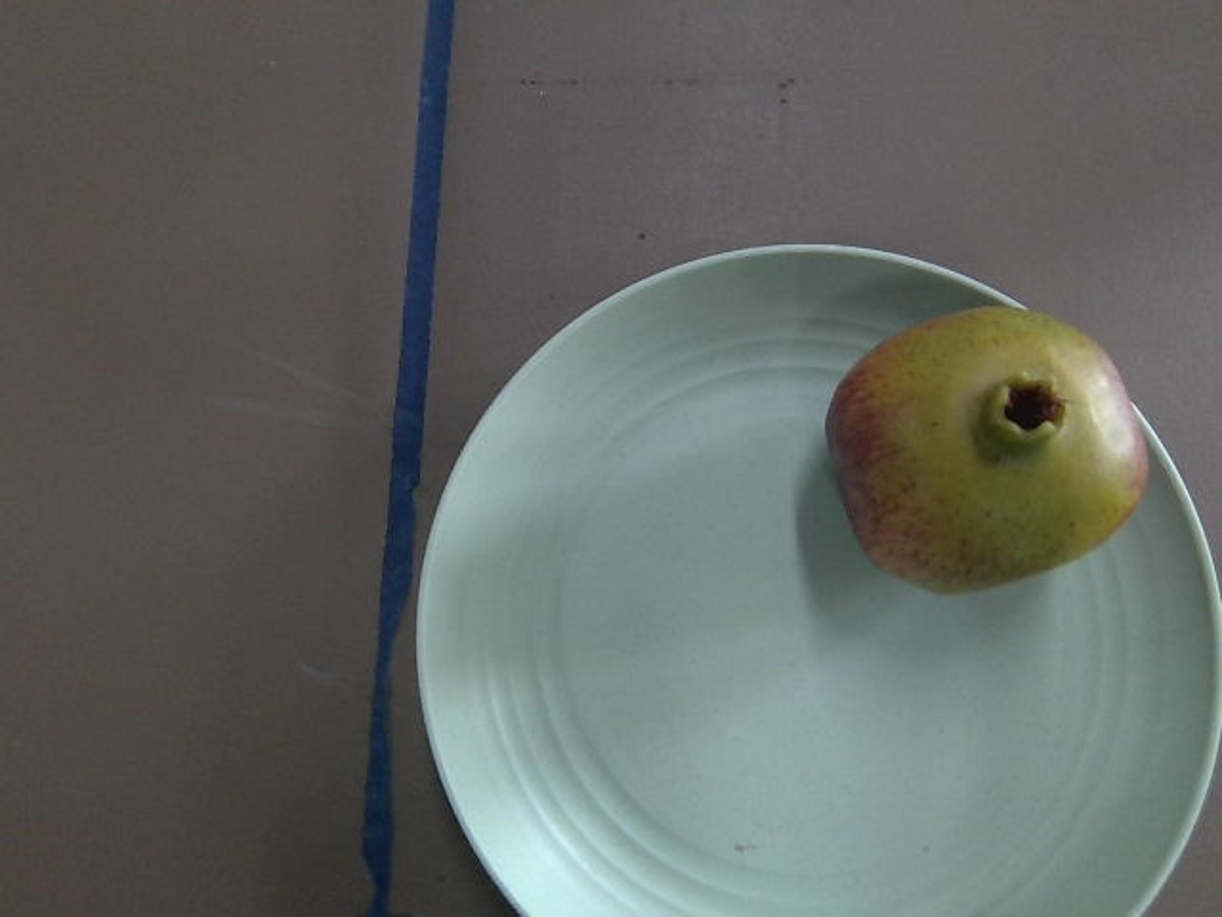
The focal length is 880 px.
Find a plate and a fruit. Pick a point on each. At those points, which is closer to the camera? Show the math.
Plate: at (697, 715), depth ≈ 27.4 cm
Fruit: at (986, 440), depth ≈ 21.1 cm
Comparison: 21.1 < 27.4
Closer: fruit
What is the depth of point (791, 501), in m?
0.281
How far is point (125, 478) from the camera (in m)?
0.303
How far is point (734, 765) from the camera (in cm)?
27.1
